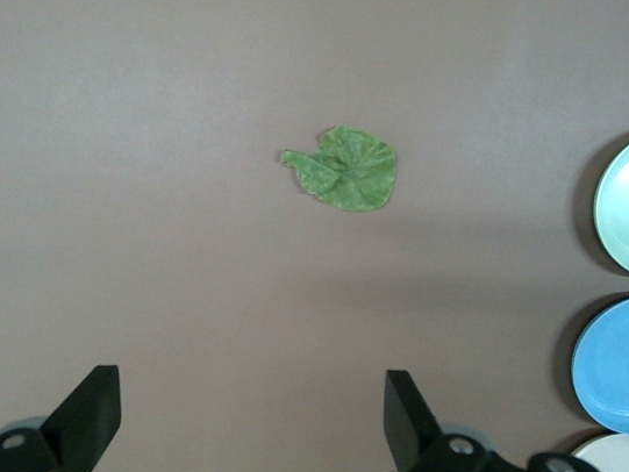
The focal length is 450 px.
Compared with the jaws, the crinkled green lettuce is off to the right.
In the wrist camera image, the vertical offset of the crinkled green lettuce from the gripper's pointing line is 0.088 m up.
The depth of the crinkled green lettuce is 0.584 m.
